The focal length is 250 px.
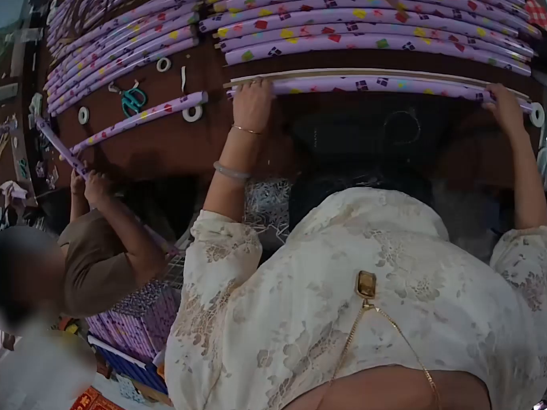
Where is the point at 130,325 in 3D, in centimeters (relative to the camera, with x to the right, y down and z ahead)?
(-79.9, 64.7, 105.9)

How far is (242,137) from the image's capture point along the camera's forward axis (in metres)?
0.400

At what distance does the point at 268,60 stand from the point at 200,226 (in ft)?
1.139

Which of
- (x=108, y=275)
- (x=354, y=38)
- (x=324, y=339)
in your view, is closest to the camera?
(x=324, y=339)

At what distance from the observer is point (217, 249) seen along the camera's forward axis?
0.326 m

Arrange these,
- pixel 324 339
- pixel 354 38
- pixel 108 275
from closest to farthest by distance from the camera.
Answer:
1. pixel 324 339
2. pixel 354 38
3. pixel 108 275

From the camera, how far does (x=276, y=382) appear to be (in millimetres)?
136

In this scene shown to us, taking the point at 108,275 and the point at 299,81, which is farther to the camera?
the point at 108,275

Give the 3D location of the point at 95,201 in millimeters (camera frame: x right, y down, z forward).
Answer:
(-505, -17, 557)

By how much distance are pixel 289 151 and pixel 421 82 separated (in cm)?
31.7

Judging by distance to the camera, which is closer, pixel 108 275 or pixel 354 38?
pixel 354 38

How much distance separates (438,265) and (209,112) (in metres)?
0.519

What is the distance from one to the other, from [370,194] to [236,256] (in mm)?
200

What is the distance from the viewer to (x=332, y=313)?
6.74 inches

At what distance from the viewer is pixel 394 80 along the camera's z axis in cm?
37.9

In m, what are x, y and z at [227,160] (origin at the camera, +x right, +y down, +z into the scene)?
(-0.075, -0.073, 0.394)

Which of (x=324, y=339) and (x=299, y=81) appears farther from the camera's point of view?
(x=299, y=81)

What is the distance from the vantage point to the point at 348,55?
39.1 cm

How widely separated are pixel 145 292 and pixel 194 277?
3.981 ft

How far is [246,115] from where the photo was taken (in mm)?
401

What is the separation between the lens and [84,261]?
19.74 inches

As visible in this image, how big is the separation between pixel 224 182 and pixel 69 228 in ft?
1.969

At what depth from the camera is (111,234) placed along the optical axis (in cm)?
57.5
